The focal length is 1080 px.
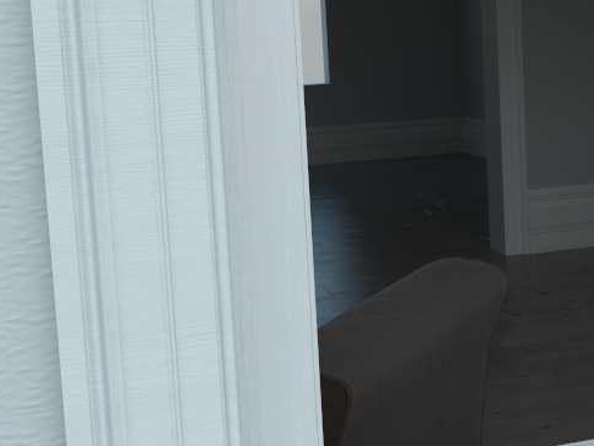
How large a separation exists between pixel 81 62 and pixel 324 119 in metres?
9.70

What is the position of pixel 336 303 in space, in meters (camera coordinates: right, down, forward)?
(0.19, 0.38, 5.21)

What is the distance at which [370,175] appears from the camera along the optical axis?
9.49 m

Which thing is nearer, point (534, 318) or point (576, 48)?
point (534, 318)

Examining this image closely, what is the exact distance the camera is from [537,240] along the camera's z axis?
5976mm

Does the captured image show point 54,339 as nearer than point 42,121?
No

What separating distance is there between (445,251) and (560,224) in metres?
0.68

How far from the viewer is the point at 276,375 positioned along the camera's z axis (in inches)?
40.9

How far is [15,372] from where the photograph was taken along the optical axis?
85 centimetres

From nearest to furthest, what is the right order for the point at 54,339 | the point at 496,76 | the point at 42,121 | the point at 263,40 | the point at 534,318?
the point at 42,121 < the point at 54,339 < the point at 263,40 < the point at 534,318 < the point at 496,76

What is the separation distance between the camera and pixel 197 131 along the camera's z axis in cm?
84

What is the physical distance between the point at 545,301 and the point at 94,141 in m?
4.39

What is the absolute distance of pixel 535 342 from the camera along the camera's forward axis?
14.3 ft

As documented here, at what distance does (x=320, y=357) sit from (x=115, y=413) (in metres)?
0.92

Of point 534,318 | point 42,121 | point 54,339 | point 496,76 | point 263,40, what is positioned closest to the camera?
point 42,121

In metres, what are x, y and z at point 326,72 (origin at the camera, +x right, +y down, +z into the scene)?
(0.29, -1.46, 10.47)

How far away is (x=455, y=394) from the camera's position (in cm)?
220

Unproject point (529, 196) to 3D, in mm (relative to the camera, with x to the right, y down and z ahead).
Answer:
(1293, -146, 5945)

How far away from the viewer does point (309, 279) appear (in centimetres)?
103

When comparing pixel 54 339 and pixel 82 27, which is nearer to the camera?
pixel 82 27

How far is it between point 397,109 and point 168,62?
9.87 m

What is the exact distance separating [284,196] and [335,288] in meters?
4.51

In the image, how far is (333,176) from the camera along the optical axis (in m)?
9.56
